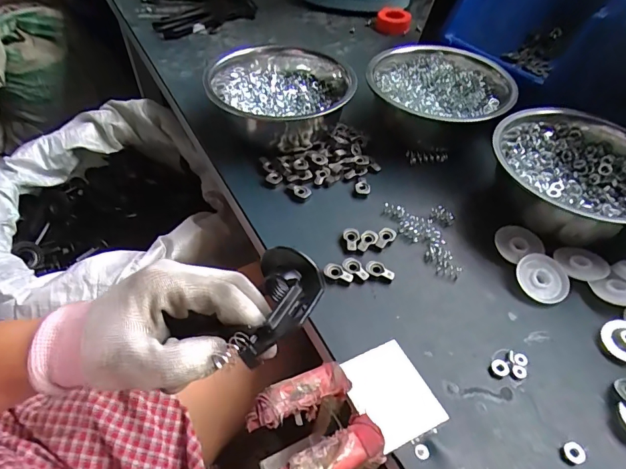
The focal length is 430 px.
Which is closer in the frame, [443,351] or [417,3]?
[443,351]

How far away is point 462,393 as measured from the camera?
348 mm

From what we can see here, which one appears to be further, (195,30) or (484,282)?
(195,30)

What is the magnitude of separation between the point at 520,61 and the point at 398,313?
1.602ft

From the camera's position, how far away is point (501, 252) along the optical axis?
1.443 ft

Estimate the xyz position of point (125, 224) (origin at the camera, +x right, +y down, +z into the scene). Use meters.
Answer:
(-0.332, -0.017, 0.758)

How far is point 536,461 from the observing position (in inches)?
12.43

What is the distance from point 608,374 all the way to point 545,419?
77mm

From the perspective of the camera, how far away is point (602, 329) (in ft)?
1.256

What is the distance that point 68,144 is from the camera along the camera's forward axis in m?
0.716

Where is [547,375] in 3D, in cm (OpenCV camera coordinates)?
(19.7, 11.8, 36.0)

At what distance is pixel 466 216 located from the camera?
0.482 metres

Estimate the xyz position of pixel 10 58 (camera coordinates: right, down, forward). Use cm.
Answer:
(-90.0, -52.4, 127.6)

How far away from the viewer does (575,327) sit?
0.391 meters

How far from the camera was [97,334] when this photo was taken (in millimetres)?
238

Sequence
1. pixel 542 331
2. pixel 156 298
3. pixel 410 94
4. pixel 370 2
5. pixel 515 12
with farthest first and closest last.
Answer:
1. pixel 370 2
2. pixel 515 12
3. pixel 410 94
4. pixel 542 331
5. pixel 156 298

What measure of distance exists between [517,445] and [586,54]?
0.428 m

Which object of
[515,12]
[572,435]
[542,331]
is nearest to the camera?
[572,435]

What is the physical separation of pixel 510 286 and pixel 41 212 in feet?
2.387

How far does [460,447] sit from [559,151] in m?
0.354

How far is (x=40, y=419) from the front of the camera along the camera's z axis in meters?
0.398

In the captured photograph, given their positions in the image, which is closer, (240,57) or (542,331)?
(542,331)

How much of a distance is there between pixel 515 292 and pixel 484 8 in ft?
1.401
